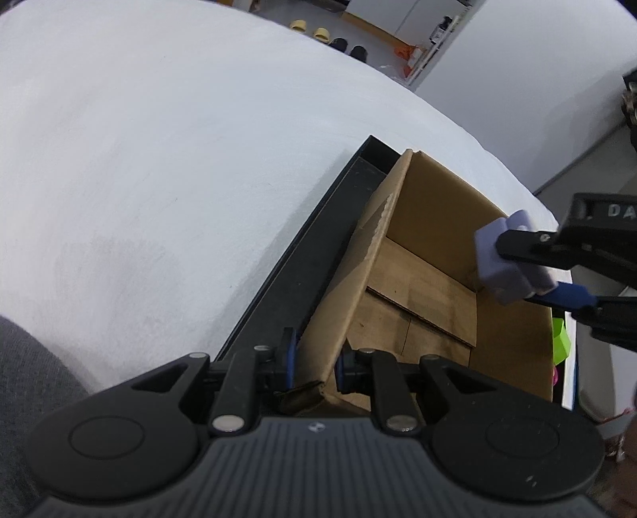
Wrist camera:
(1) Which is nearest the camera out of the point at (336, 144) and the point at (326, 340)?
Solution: the point at (326, 340)
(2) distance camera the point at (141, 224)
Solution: 7.3 inches
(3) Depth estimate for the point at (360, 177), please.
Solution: 11.2 inches
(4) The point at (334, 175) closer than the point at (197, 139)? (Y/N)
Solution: N
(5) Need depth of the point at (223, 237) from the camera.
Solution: 8.1 inches
